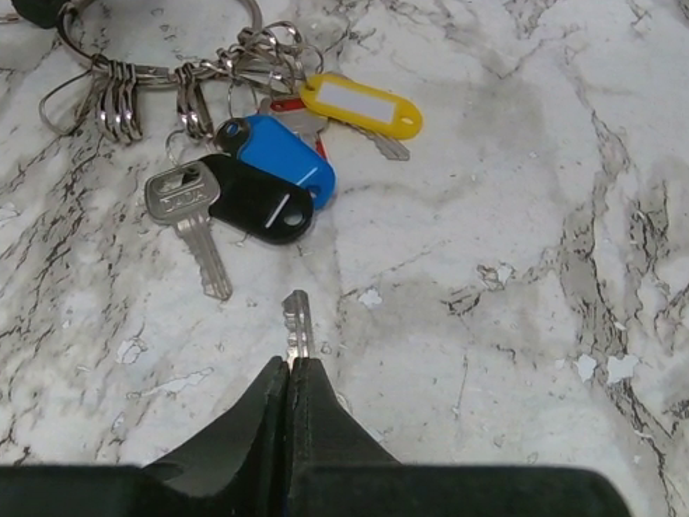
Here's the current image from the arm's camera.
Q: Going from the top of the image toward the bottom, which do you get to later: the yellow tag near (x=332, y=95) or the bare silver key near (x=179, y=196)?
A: The bare silver key.
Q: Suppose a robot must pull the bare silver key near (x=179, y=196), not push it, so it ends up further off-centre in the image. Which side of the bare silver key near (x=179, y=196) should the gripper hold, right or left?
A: Left.
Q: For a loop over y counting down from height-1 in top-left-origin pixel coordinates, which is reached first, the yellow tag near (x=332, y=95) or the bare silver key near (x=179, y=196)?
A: The bare silver key.
